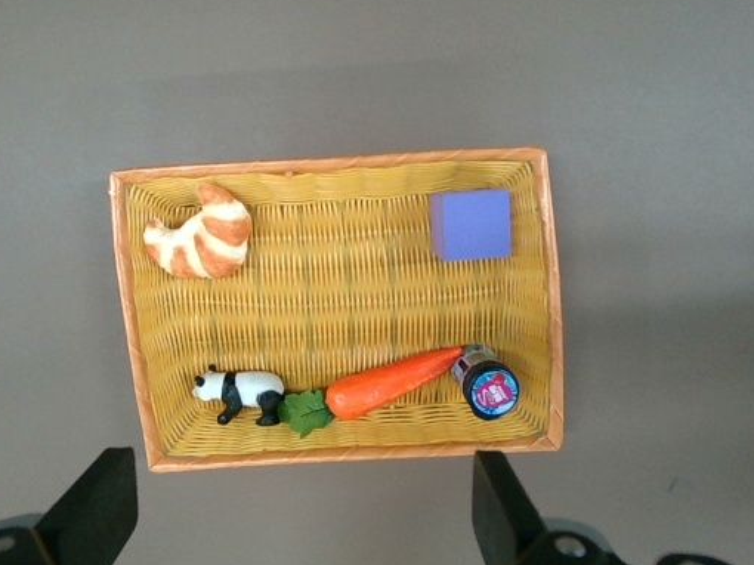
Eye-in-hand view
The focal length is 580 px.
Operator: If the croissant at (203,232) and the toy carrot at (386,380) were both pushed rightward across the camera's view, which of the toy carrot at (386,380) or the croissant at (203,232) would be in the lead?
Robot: the toy carrot
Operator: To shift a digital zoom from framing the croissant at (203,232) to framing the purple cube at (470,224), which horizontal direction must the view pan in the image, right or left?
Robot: right
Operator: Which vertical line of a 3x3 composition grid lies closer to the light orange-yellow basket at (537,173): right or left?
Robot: right
